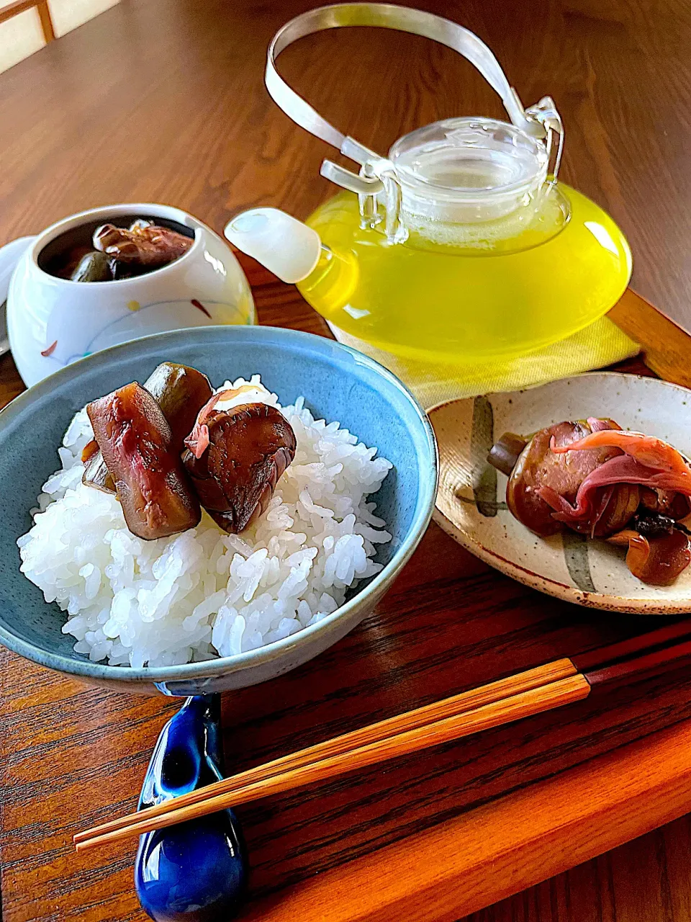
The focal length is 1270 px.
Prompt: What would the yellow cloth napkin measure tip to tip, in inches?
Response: 4.8

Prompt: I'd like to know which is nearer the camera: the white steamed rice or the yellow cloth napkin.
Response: white steamed rice

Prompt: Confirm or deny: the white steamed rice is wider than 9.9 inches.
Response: Nope.

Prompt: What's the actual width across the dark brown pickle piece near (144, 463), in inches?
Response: 0.8

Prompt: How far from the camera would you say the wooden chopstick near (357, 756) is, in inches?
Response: 13.8

